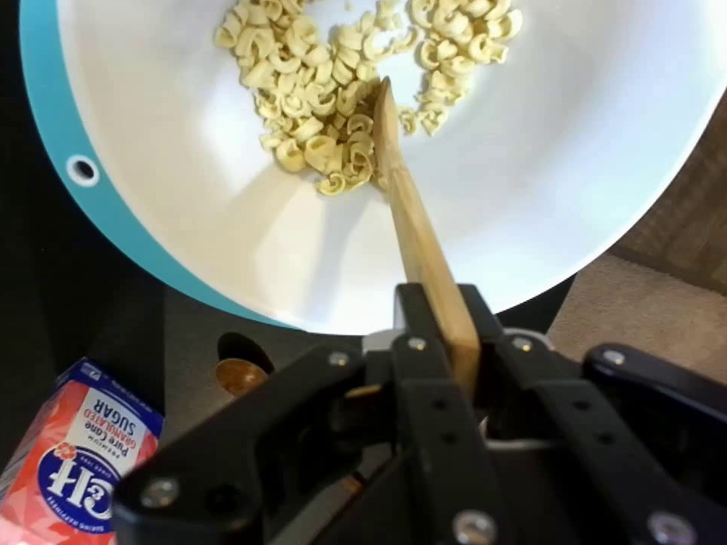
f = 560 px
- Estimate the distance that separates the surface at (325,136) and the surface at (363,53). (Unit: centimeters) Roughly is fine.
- roughly 6 centimeters
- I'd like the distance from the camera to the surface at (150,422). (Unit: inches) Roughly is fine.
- roughly 19 inches
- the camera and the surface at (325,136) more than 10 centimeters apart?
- yes
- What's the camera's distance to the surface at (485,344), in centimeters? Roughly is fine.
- roughly 13 centimeters
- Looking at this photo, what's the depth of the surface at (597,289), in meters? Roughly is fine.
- roughly 1.43 meters
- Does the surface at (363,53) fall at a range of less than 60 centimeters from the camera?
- yes
